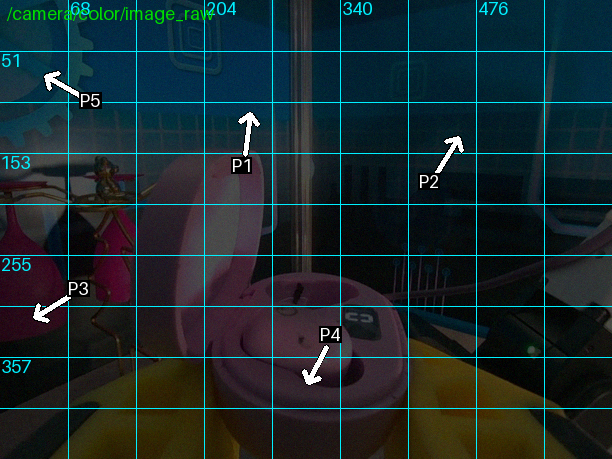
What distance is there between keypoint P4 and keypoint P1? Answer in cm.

78.4 cm

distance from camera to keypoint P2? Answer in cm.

71.0 cm

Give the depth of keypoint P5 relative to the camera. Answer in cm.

49.9 cm

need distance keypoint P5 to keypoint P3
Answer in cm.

32.0 cm

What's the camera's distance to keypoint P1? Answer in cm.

78.9 cm

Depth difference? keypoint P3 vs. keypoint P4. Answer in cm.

35.7 cm

